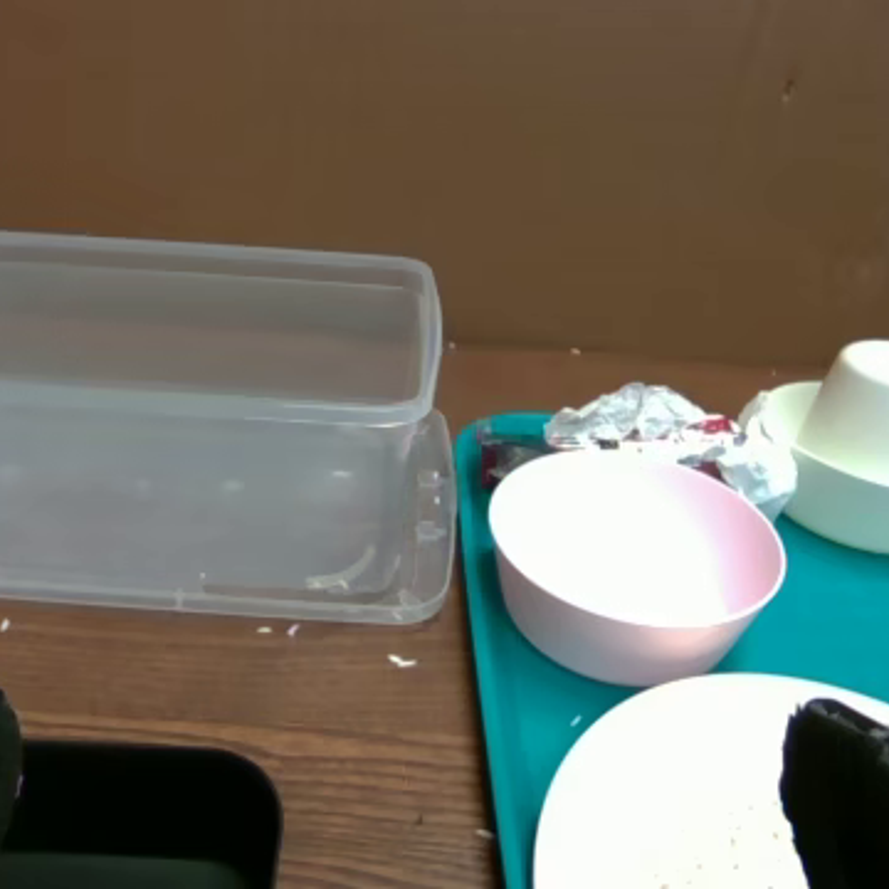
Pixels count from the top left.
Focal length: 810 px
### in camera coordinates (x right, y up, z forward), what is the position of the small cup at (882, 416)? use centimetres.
23.0, 1.5, 38.4

